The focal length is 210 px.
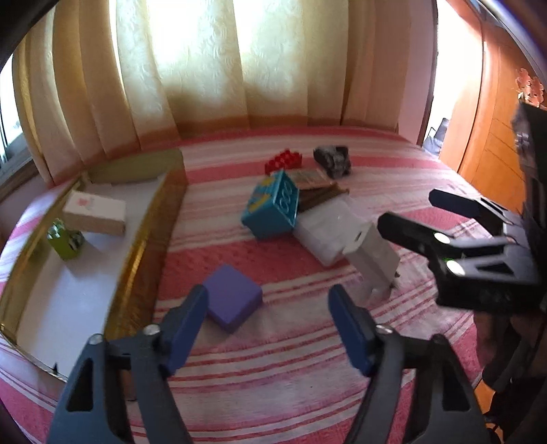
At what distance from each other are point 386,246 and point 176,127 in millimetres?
453

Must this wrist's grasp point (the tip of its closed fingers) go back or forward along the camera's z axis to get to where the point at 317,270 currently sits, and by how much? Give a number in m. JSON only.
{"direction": "forward", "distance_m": 0.049}

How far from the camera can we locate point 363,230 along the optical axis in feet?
0.518

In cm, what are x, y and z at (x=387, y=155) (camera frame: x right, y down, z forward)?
(27.3, -17.8, 39.4)

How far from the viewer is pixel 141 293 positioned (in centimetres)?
12.9

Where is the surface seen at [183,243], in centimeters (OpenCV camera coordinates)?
(-8.5, 1.0, 19.9)

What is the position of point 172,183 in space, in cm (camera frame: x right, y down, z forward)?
(-10.5, -5.6, 20.9)

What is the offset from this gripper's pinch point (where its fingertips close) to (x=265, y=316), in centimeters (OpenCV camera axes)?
(-0.2, 2.7, 1.8)

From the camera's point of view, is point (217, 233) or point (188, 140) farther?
point (188, 140)

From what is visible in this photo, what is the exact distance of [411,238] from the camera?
0.097 metres

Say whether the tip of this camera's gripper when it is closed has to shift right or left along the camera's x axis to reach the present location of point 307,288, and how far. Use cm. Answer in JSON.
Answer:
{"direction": "right", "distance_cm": 3.4}

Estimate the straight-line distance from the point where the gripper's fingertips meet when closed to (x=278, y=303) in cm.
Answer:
3.4

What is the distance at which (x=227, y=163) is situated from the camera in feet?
1.068

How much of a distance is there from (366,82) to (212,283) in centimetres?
59.9

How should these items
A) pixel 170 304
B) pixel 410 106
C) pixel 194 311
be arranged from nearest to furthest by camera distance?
1. pixel 194 311
2. pixel 170 304
3. pixel 410 106

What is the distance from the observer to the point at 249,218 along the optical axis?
0.609 feet

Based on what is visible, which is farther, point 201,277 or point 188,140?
point 188,140

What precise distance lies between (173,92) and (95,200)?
1.057ft

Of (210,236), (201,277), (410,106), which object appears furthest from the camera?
(410,106)

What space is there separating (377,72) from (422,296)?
1.894 feet

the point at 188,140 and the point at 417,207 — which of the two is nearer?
the point at 417,207

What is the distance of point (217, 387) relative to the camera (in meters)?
0.107

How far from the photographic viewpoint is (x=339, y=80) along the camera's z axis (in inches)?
15.69

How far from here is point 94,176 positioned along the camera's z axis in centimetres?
24.9

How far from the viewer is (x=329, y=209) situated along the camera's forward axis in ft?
0.675

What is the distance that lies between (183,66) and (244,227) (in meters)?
0.386

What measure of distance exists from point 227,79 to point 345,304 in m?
0.442
